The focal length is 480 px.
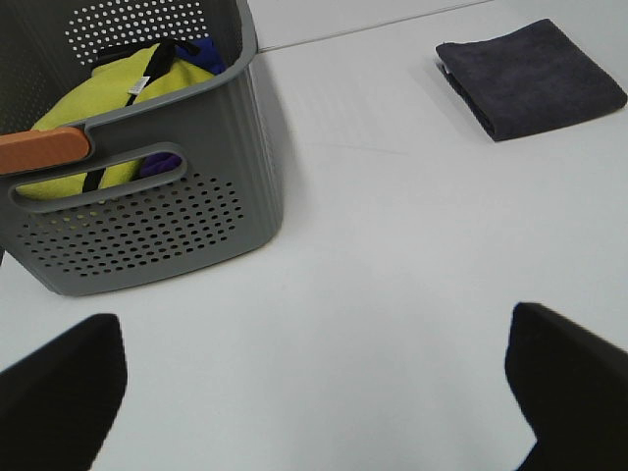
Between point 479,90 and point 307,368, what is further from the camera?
point 479,90

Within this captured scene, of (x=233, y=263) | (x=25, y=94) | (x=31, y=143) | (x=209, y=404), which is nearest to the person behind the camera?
(x=31, y=143)

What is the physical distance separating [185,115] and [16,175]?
0.12 metres

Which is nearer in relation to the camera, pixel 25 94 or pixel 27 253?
pixel 27 253

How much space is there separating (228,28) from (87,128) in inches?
11.42

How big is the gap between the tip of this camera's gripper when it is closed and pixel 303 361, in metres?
0.26

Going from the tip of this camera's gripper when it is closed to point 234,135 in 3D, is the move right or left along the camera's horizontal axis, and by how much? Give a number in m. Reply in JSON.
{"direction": "left", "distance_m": 0.053}

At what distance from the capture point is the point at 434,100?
0.56 metres

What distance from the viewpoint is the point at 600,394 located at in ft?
0.28

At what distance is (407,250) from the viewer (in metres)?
0.42

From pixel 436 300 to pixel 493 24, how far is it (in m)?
0.43

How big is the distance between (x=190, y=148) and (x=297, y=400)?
194mm

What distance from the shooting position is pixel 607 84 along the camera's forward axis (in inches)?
19.80

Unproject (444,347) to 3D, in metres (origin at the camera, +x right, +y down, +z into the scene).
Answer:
(0.098, 0.100, 0.363)

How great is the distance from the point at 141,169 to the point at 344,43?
1.230 ft

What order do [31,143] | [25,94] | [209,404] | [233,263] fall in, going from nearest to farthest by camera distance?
1. [31,143]
2. [209,404]
3. [233,263]
4. [25,94]

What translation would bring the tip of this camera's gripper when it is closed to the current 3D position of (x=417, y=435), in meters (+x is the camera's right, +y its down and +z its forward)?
(0.071, 0.117, 0.207)

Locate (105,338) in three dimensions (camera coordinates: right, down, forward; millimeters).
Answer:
(-47, 28, 110)

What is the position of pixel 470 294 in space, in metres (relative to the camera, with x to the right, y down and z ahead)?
(0.126, 0.065, 0.389)

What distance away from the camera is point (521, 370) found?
11.4cm

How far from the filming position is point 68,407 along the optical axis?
0.10 m

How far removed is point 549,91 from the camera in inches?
20.03

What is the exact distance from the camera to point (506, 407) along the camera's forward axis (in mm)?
331

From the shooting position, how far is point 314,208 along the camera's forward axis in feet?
1.54

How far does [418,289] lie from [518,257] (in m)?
0.09

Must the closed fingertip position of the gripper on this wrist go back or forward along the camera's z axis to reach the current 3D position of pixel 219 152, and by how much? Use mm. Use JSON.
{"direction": "forward", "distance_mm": 214}
